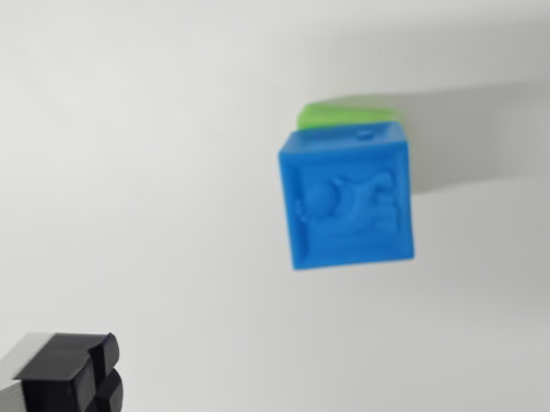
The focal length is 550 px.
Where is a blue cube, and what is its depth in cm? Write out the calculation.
Position in the image: (346, 177)
Endpoints: (285, 200), (409, 188)
Apparent span = √((409 − 285)² + (200 − 188)²) = 125 px
Real span ≈ 5.2 cm
Distance from the camera = focal length × real span ÷ apparent span = 550 × 5.2 ÷ 125 = 22.9 cm
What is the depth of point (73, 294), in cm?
35.9
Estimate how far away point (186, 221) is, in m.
0.34
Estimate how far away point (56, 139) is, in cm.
33.0
